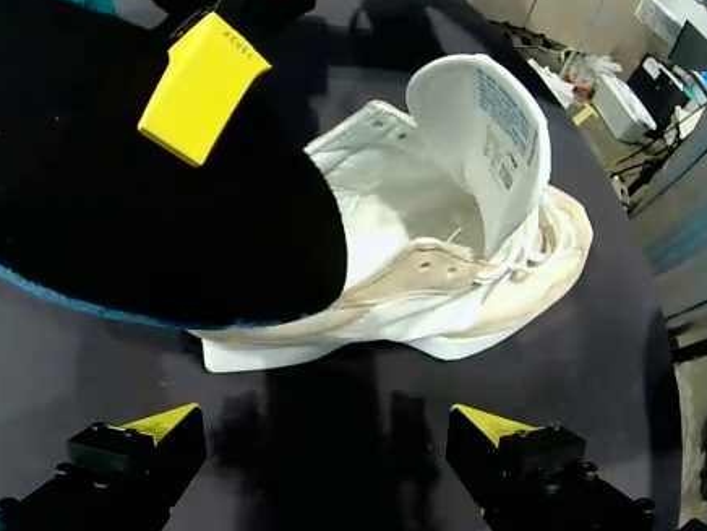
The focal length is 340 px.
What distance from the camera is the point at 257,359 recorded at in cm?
19.4

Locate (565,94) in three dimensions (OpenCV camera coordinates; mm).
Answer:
(1111, -887, 1371)

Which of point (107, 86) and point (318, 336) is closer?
point (107, 86)

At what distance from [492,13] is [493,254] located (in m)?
2.438

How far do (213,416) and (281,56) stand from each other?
369 mm

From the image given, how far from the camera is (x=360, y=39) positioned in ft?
1.190

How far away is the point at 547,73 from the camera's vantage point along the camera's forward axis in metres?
1.376

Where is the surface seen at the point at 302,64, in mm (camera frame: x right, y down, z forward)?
(-52, -224, 331)

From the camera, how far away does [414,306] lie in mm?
144

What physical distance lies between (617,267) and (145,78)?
0.371m

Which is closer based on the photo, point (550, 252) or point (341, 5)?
point (550, 252)

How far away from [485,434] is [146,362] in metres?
0.212

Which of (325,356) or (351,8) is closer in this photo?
(325,356)

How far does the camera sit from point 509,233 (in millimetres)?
109

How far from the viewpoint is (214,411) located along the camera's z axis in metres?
0.190

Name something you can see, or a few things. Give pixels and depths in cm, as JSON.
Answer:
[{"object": "tongue", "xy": [480, 129], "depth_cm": 12.2}]

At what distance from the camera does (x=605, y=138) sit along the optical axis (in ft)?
5.009

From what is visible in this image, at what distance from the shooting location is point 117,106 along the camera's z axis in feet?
0.195
